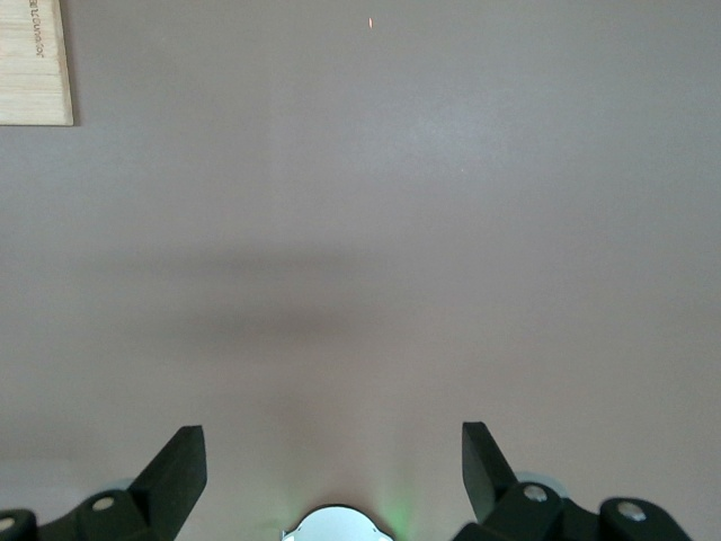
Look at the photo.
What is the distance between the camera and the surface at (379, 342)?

0.666 metres.

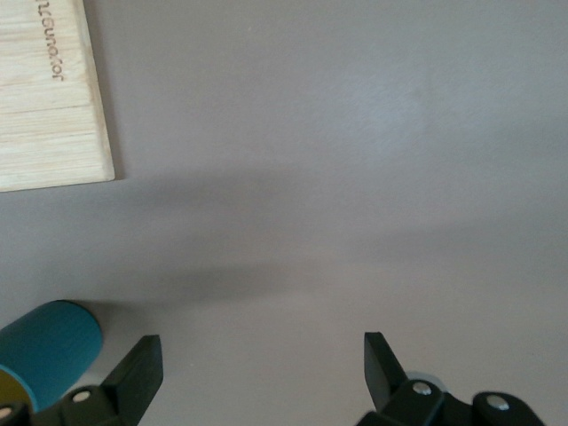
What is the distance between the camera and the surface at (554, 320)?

0.337 metres.

